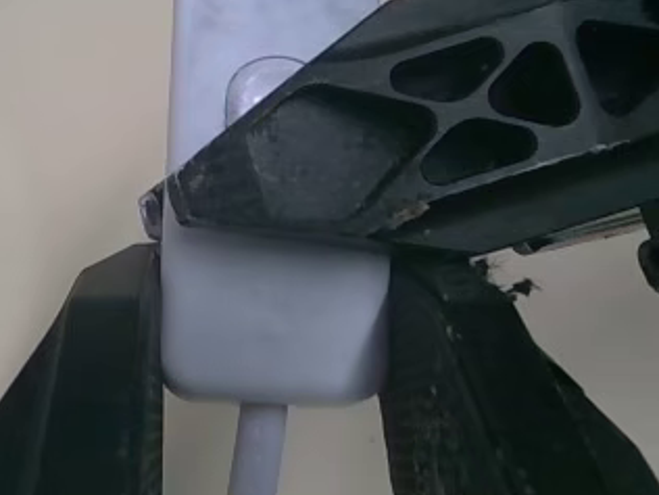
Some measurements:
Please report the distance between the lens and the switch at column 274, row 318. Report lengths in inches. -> Roughly 3.3 in from the viewpoint.
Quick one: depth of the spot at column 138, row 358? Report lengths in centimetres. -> About 7.0 cm from the camera.
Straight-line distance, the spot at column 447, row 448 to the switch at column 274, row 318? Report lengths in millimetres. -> It's about 22 mm.
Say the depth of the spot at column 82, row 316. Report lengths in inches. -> Approximately 2.9 in.
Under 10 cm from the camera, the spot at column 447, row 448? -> yes
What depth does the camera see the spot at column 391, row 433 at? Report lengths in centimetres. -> 8.8 cm.
